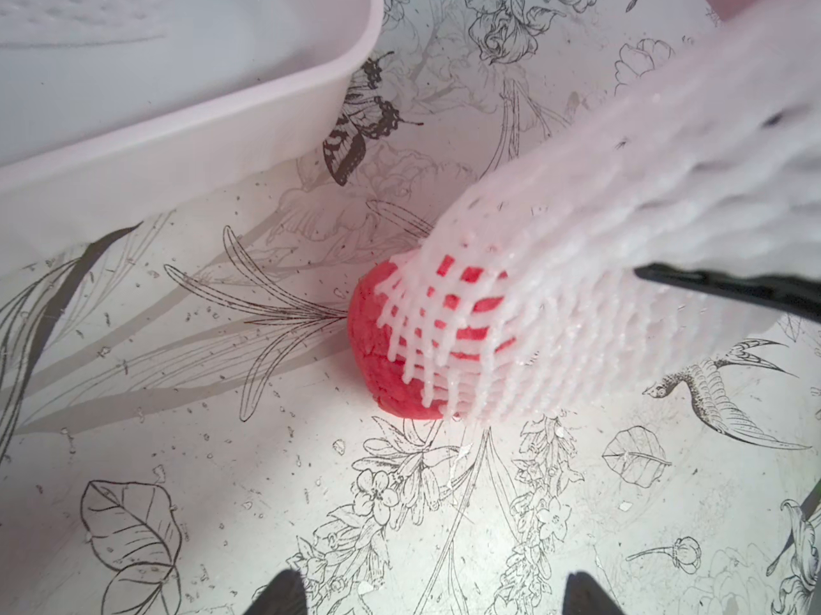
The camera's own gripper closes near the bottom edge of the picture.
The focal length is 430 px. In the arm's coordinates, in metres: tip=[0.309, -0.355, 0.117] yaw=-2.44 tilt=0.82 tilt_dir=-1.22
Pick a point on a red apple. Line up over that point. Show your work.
Red apple: at (376, 335)
Where the gripper would land: (356, 544)
Error right in the image: about -0.006 m, after correcting for the viewing angle (in raw pixels, the point is right of the landing spot)
Error up in the image: about 0.072 m
Image right, in the arm's axes = (cos(yaw), sin(yaw)) = (cos(-2.44), sin(-2.44)) = (-0.764, -0.645)
Image up, in the arm's axes = (-sin(yaw), cos(yaw)) = (0.645, -0.764)
Move = error right * image right + error up * image up = -0.006 * (-0.764, -0.645) + 0.072 * (0.645, -0.764) = (0.051, -0.051) m
New position = tip + move = (0.309, -0.355) + (0.051, -0.051) = (0.360, -0.406) m
Distance to move = sqrt(0.051^2 + (-0.051)^2) = 0.072 m
Lined up before moving (within 0.02 m)? 0.072 >= 0.02, so no
